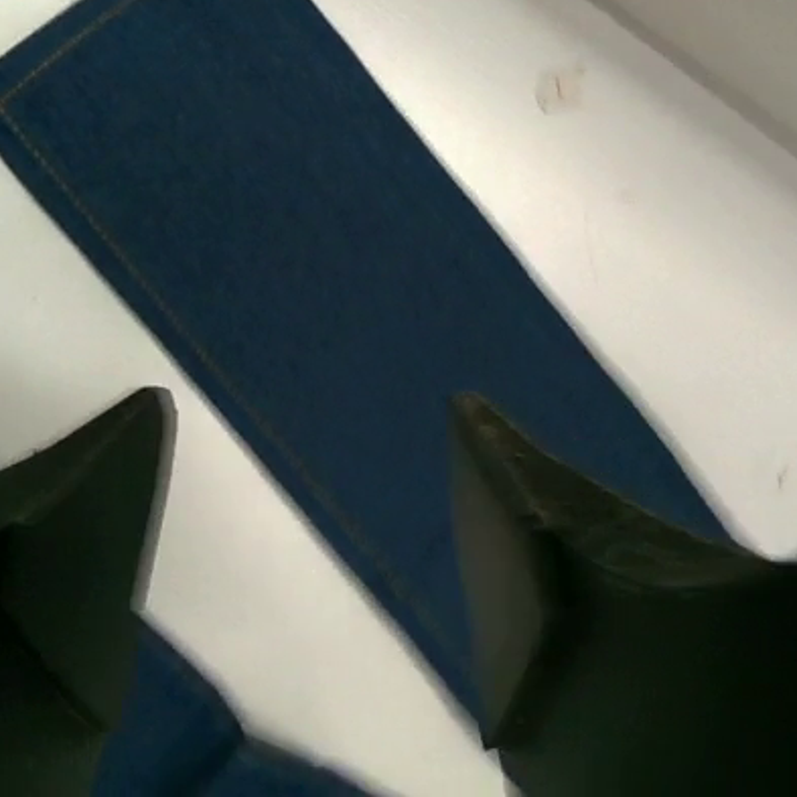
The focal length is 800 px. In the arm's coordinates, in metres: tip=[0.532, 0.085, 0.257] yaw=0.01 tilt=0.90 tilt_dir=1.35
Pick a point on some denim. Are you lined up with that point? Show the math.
Denim: at (189, 118)
Where the gripper would land if lowered vertically: (189, 341)
Gap right in the picture ≈ 0.000 m
Gap up in the picture ≈ 0.107 m
Picture right, in the arm's axes = (cos(yaw), sin(yaw)) = (cos(0.01), sin(0.01)) = (1.000, 0.010)
Picture up, in the arm's axes = (-sin(yaw), cos(yaw)) = (-0.010, 1.000)
Move = gap right × picture right + gap up × picture up = 0.000 × (1.000, 0.010) + 0.107 × (-0.010, 1.000) = (-0.001, 0.107) m
Goal = tip + move = (0.532, 0.085) + (-0.001, 0.107) = (0.531, 0.192) m
Distance to move = √((-0.001)² + 0.107²) = 0.107 m
Lined up (within 0.02 m)? 0.107 ≥ 0.02, so no
